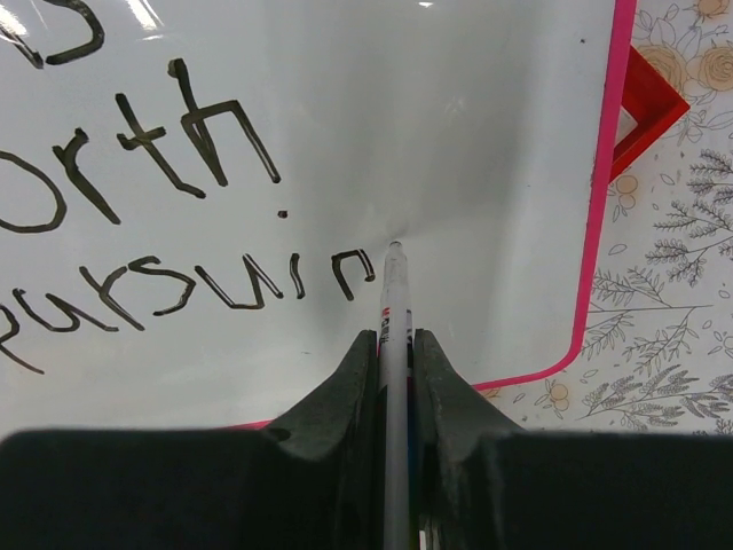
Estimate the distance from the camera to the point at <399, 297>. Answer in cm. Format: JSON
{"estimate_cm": 14.9}

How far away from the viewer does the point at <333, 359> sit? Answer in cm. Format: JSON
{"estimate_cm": 24.8}

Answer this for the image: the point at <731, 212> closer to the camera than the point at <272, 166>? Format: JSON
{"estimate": false}

